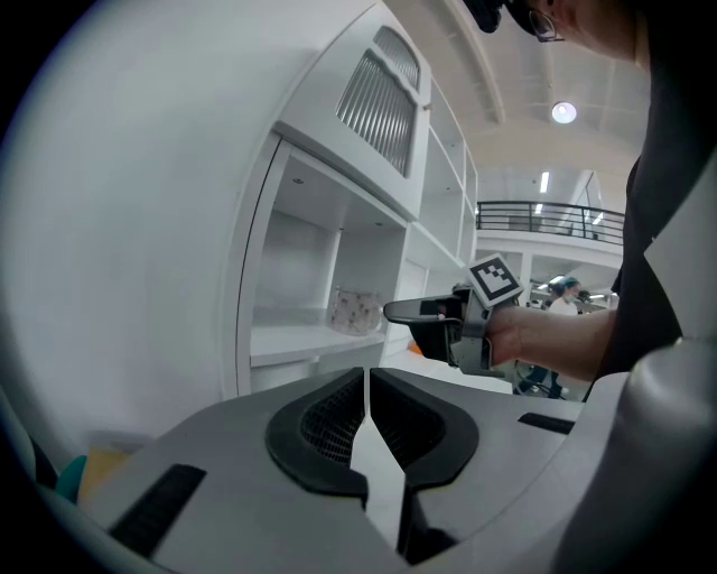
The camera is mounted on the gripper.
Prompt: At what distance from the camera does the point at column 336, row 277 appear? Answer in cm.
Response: 47.2 centimetres

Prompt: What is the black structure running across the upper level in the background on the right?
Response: A metal railing

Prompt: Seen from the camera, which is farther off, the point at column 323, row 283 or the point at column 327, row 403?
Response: the point at column 323, row 283

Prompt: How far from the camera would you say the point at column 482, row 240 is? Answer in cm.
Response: 333.8 centimetres

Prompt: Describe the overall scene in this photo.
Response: A fisheye view from a gripper shows a white cabinet with open shelves and a ribbed-glass door beside a white wall. On the right, a person in dark clothing reaches toward the shelves wearing a second gripper device with a black-and-white square marker. Behind them is a bright, high-ceilinged room with an upper level and another person in the distance.

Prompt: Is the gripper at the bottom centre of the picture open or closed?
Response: It looks closed, with the tips of its two black fingers nearly touching.

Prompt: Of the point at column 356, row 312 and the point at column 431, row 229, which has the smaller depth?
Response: the point at column 356, row 312

